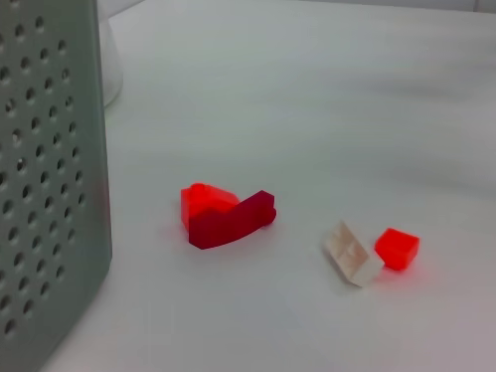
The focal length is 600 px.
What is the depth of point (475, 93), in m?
0.476
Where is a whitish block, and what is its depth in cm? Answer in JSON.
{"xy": [358, 263], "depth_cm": 27.6}
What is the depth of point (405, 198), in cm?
34.3
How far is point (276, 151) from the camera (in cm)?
39.7
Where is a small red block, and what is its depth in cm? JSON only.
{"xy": [398, 248], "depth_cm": 28.3}
